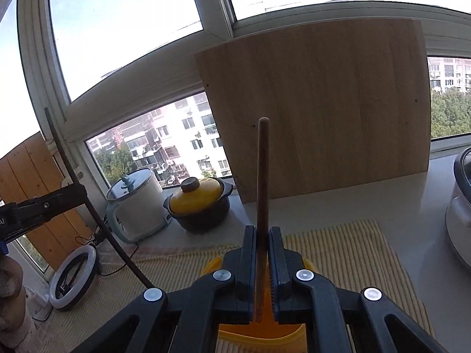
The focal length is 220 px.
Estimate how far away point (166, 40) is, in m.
0.472
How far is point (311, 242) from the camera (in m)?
0.428
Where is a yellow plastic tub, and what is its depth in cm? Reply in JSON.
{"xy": [261, 339], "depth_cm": 16.7}
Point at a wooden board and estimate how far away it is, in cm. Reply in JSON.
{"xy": [343, 91], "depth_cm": 44.6}
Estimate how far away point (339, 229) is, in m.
0.433
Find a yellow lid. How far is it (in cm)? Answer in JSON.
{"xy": [195, 195], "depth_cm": 52.8}
